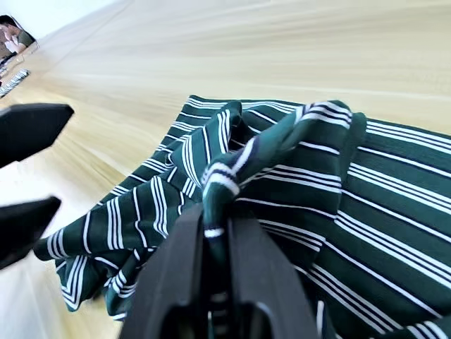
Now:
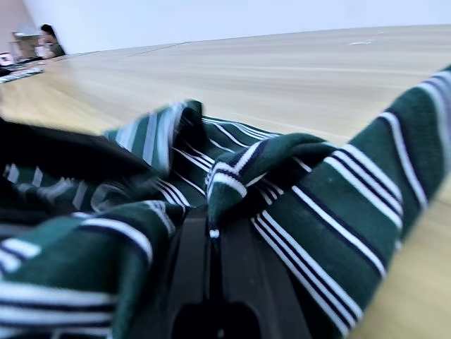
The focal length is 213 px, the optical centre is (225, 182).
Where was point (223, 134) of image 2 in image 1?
[260, 121]
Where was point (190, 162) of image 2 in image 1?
hidden
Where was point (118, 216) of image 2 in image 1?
on the gripper
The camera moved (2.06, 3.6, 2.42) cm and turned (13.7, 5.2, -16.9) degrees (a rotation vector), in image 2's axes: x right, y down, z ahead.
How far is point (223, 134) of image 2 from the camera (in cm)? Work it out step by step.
Same point in image 1: (260, 121)
Lens distortion: small
With the camera's turn undone = (260, 121) rotated by (-13.7, -5.2, 16.9) degrees = (248, 183)
Parallax in y = 183 - 134 = 49 px
Pixels from centre = 183 - 182 = 1 px
Depth = (focal length × move down - pixels from centre × move ahead) / parallax = (213 × 3.6 - 1 × 2.42) / 49 = (766.8 - 2.42) / 49 = 764.38 / 49 = 15.6 cm
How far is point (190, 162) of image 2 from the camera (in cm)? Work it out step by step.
Same point in image 1: hidden, so can't triangulate
Depth by eye ≈ 14.3 cm
